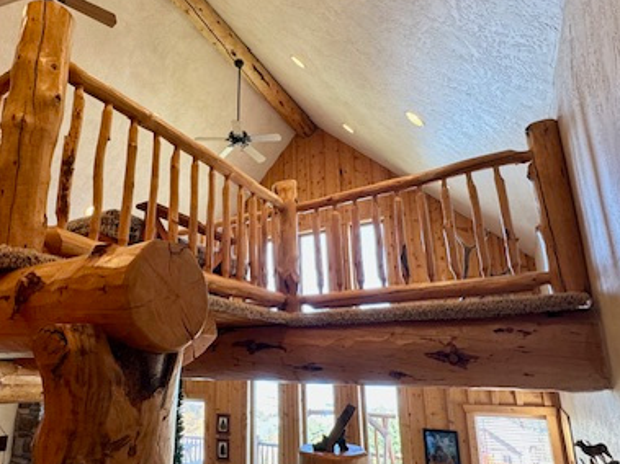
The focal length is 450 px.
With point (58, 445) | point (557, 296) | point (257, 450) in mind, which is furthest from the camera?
point (257, 450)

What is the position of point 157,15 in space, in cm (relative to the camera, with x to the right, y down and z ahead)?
(-183, -255, 523)

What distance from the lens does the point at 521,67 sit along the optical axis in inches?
111

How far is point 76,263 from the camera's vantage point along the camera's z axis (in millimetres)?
961

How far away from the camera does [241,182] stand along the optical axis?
2.70 meters

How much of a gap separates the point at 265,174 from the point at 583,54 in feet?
22.4

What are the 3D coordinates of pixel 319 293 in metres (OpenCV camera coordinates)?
(0.04, 0.40, 2.87)

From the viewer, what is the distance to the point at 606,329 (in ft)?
6.51

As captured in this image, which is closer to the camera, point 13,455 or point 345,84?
point 345,84

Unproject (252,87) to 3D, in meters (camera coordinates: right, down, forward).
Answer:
(-0.91, -2.18, 6.82)

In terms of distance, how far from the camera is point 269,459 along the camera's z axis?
738 cm

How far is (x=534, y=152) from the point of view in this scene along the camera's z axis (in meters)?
2.46

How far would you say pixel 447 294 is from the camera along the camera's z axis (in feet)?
8.25

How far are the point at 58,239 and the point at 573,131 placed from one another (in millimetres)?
2249

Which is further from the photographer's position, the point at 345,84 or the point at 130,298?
the point at 345,84

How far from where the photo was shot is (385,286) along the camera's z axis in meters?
2.68

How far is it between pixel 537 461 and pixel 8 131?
21.7 ft

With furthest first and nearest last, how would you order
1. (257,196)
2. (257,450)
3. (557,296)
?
(257,450) > (257,196) > (557,296)

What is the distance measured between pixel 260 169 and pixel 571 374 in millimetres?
6687

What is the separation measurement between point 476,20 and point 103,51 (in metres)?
4.09

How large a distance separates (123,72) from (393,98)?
321 centimetres

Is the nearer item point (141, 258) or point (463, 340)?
point (141, 258)

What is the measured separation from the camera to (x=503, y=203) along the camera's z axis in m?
2.51
